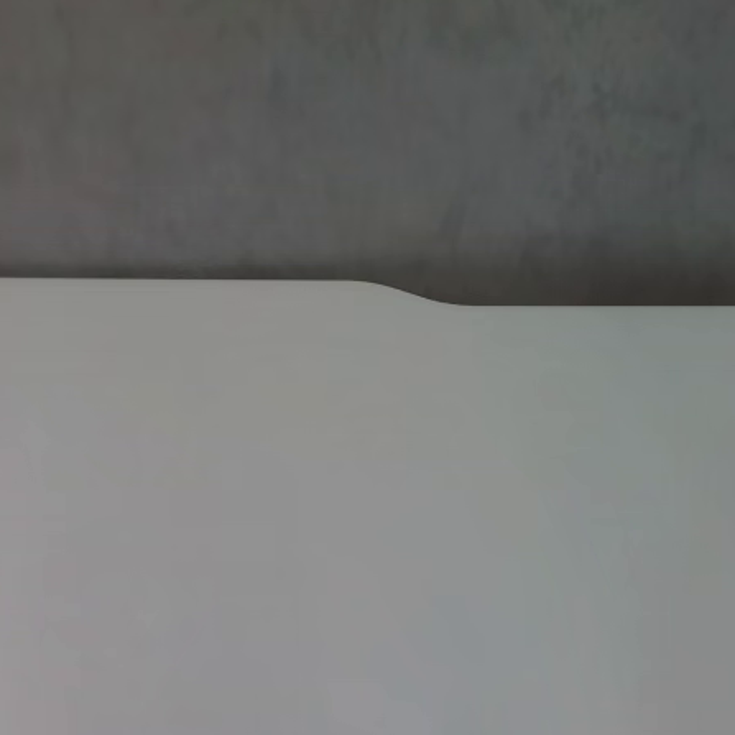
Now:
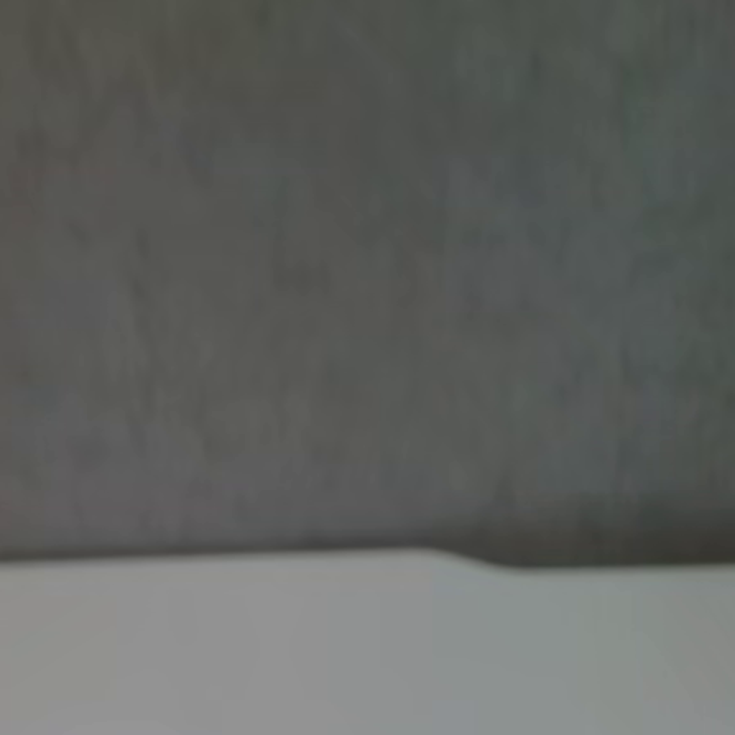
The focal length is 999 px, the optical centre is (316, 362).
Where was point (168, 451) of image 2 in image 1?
[96, 136]
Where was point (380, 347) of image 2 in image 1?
[343, 30]
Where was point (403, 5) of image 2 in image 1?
out of view
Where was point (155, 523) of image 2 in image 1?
[82, 215]
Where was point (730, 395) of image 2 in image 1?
[711, 106]
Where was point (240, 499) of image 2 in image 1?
[177, 194]
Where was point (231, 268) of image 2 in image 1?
out of view
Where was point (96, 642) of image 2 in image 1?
[22, 340]
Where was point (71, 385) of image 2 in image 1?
out of view
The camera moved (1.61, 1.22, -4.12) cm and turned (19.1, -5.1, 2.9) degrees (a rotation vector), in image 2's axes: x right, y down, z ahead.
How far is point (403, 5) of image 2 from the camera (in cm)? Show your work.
Match in image 1: out of view, so can't triangulate
Depth by eye ≈ 44.1 cm
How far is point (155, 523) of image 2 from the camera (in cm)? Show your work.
Match in image 1: (82, 215)
Lens distortion: small
Corrected for the turn = (82, 215) rotated by (-19.1, 5.1, -2.9) degrees = (175, 561)
Parallax in y = 561 - 523 = 38 px
Pixels from centre = 561 - 362 = 199 px
Depth = (focal length · move down - pixels from centre · move ahead) / parallax = (999 · 1.22 - 199 · (-4.12)) / 38 = (1218.78 - (-819.88)) / 38 = 2038.66 / 38 = 53.6 cm
